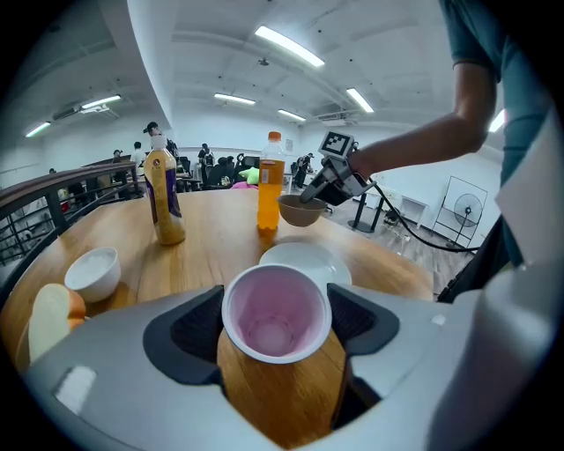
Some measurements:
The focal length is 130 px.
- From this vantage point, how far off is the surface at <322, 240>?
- I'd estimate 0.333 meters.
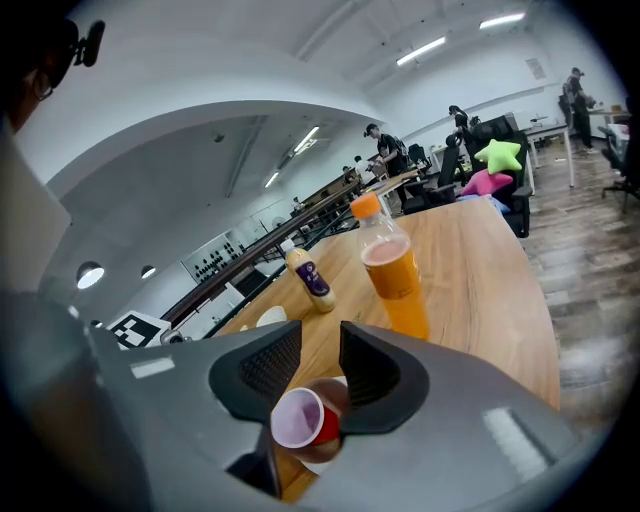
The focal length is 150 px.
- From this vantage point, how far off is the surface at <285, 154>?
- I'd estimate 5.062 meters.
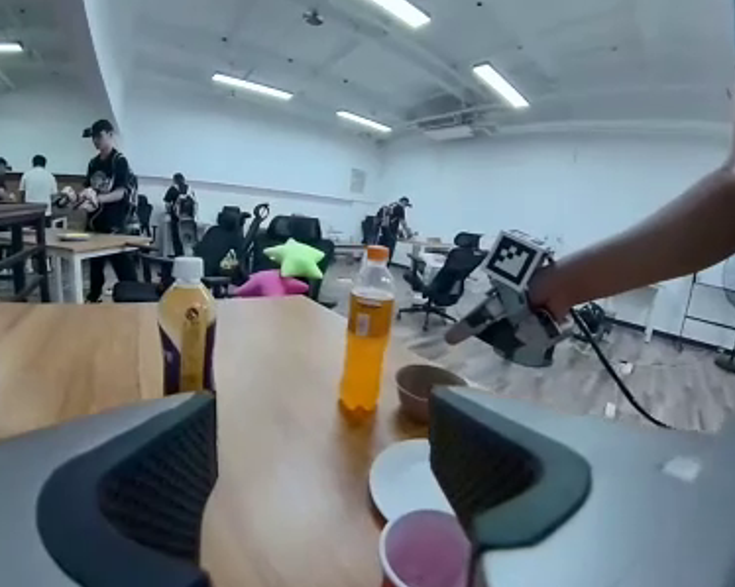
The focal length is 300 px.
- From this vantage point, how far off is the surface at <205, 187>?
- I'd estimate 4.810 meters.
